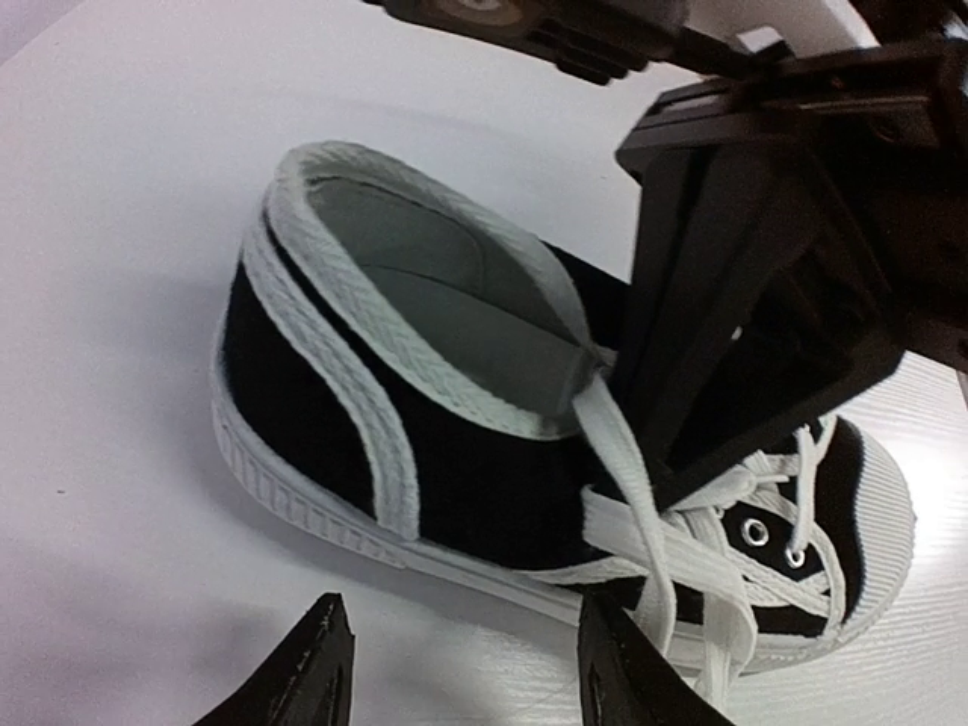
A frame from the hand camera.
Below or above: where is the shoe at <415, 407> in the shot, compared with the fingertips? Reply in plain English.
The shoe at <415, 407> appears above the fingertips in the shot.

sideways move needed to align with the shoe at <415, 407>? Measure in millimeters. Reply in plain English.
It comes to 9 mm to the left.

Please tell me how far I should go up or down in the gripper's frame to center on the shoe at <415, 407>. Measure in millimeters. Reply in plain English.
Should be 42 mm up.

